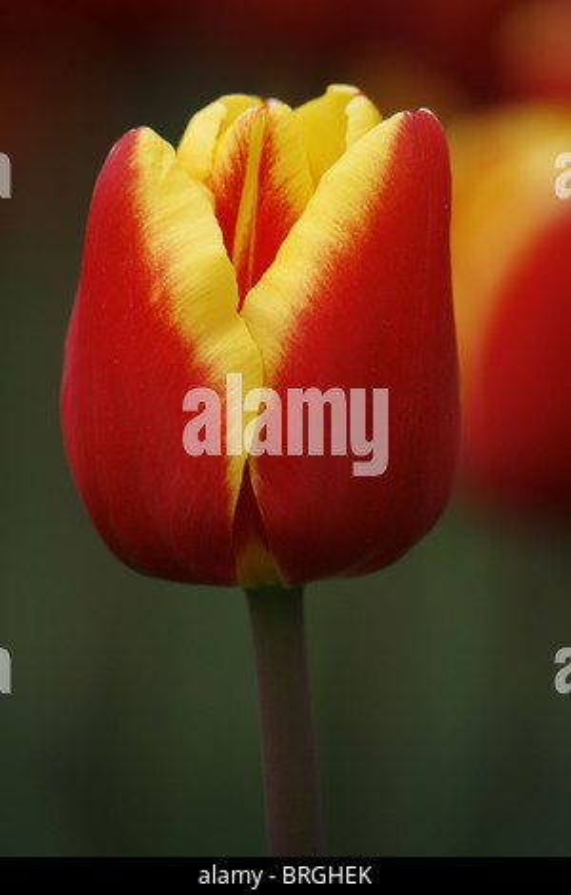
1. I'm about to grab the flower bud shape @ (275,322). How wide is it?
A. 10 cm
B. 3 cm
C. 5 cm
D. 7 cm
C.
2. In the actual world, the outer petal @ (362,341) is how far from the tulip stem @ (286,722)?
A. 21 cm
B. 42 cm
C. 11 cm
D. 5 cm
D.
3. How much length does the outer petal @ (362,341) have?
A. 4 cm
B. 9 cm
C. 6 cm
C.
